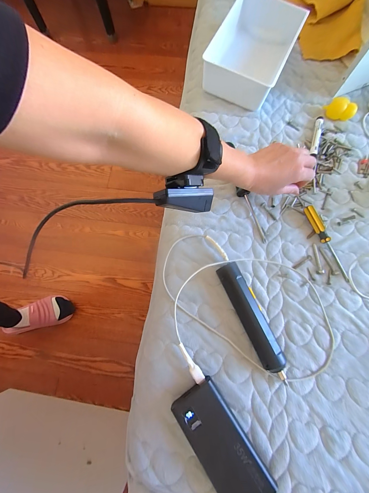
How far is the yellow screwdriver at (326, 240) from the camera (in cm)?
37.0
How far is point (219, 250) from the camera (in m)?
0.314
